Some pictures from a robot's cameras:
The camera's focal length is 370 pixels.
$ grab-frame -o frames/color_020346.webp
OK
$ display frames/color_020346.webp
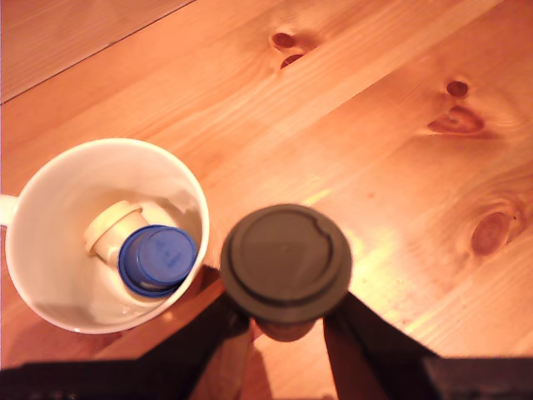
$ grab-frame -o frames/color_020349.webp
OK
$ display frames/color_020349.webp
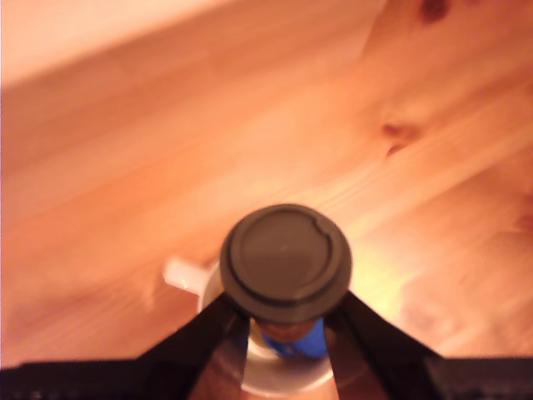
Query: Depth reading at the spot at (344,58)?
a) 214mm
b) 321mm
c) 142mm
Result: b) 321mm
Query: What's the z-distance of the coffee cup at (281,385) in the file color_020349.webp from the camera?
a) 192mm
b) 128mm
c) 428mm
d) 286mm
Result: a) 192mm
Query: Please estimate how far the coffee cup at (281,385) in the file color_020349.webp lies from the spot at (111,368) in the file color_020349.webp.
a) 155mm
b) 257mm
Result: a) 155mm
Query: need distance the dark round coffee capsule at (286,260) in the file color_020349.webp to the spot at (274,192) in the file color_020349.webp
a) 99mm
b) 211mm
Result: b) 211mm
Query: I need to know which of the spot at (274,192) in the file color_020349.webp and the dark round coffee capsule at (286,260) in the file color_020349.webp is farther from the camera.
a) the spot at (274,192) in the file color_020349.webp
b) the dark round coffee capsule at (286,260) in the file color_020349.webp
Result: a) the spot at (274,192) in the file color_020349.webp
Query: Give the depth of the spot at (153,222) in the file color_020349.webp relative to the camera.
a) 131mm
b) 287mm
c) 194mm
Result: b) 287mm
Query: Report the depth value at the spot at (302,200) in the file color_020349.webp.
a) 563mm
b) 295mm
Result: b) 295mm
